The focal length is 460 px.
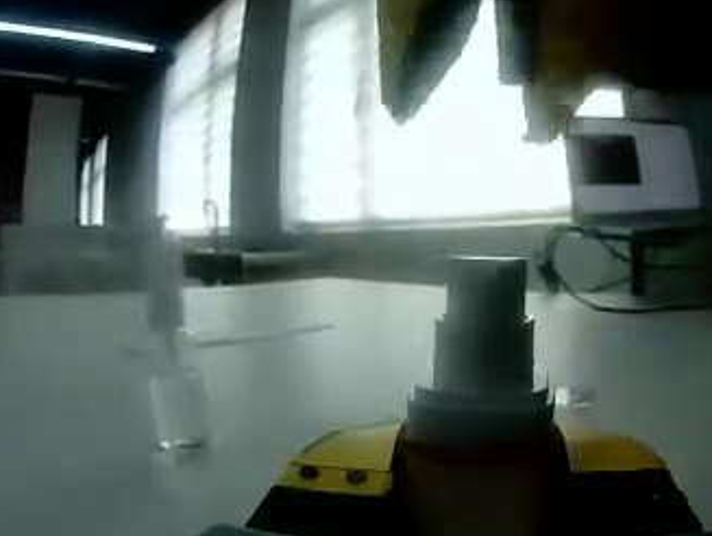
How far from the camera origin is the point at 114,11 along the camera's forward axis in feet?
9.973

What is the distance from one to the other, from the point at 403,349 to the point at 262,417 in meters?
0.223

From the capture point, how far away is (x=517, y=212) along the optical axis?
1.416m

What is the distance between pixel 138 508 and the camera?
0.182m

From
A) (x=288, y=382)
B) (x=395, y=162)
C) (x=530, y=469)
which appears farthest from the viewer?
(x=395, y=162)

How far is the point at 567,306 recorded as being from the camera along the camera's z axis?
2.280 feet

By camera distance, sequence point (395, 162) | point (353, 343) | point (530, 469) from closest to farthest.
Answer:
1. point (530, 469)
2. point (353, 343)
3. point (395, 162)

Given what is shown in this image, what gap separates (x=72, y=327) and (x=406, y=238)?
135.6 centimetres

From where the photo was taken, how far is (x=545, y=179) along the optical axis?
1.327 meters

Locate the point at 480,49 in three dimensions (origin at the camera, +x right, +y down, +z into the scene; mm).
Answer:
(416, -774, 1462)

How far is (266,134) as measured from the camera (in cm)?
257.4

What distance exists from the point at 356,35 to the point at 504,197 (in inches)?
44.01

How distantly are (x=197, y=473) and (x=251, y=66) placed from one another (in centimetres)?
292.4

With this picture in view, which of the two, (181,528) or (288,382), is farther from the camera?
(288,382)

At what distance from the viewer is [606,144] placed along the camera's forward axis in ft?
2.869

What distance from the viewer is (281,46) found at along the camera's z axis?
2462 mm

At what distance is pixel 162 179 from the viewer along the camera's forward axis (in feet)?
12.933

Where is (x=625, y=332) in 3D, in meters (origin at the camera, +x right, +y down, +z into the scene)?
(0.309, 0.082, 0.470)

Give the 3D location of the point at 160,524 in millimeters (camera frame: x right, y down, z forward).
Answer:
(-94, 114, 172)

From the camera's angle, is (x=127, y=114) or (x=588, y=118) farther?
(x=127, y=114)

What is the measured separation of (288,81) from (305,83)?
18.7cm

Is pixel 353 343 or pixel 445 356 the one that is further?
pixel 353 343

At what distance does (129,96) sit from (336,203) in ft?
12.920
